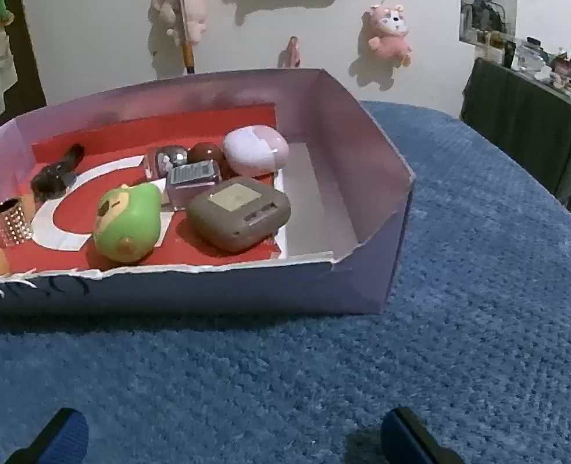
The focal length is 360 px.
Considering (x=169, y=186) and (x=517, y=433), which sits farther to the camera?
(x=169, y=186)

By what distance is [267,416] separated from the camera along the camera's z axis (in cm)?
11.7

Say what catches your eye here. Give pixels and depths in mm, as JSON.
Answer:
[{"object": "shallow lilac box", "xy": [371, 138], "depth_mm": 169}, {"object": "studded gold cylinder", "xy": [12, 221], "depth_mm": 195}, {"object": "pale pink case", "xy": [254, 151], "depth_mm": 246}, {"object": "green bear toy", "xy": [126, 221], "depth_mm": 167}, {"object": "blue textured cloth", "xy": [493, 324], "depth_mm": 153}, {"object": "brown case", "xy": [238, 214], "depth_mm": 183}]

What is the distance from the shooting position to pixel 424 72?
133.3 centimetres

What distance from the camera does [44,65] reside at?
46.35 inches

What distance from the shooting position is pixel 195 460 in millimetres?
101

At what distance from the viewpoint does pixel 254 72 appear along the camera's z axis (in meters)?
0.296

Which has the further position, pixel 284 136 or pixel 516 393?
pixel 284 136

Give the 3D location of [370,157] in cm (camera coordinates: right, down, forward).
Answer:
(4.2, -3.8, 17.3)

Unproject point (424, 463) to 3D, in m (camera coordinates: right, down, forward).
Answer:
(0.038, 0.056, 0.072)

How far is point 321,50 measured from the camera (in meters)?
1.287

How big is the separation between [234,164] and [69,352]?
0.165m

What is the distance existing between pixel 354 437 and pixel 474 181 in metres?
0.255

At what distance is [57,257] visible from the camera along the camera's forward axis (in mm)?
191

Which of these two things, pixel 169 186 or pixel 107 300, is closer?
pixel 107 300

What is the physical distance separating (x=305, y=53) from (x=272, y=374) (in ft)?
4.590

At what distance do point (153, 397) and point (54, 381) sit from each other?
5.1cm

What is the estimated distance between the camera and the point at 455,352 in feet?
0.460
